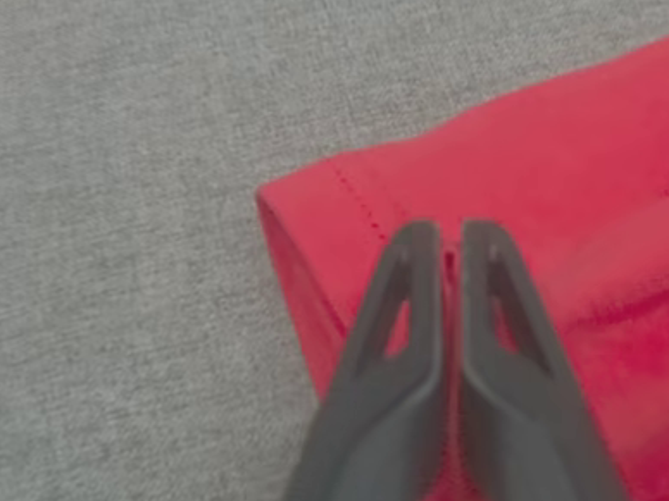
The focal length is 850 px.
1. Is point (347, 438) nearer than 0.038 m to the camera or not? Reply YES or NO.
NO
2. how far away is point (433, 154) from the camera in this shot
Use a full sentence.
Relative to the camera, point (433, 154) sits at a depth of 0.148 m.
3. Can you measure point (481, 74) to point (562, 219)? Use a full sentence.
The 3D distance between point (481, 74) and point (562, 219) comes to 0.041 m.
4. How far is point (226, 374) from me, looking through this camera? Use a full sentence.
Measured from the camera, point (226, 374) is 0.151 m away.
